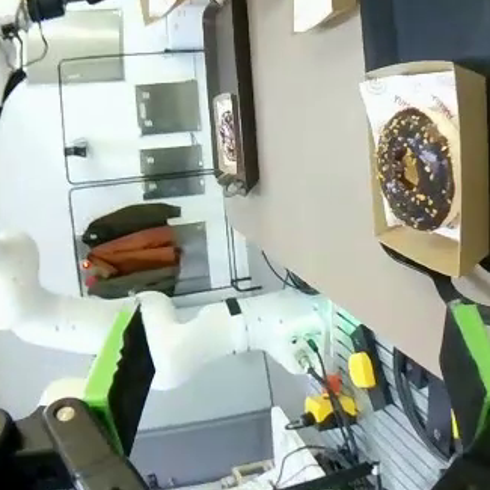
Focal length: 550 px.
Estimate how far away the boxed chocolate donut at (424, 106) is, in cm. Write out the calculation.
True size ~ 15.2 cm
Opposite edges: (421, 62), (431, 268)
Size in the image = sqrt((431 - 421)**2 + (268 - 62)**2) = 206 px
Depth = focal length * true size / size in the image = 550 * 15.2 / 206 = 40.6 cm
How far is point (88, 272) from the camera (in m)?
4.022
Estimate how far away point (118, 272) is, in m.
4.048
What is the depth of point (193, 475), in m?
4.541
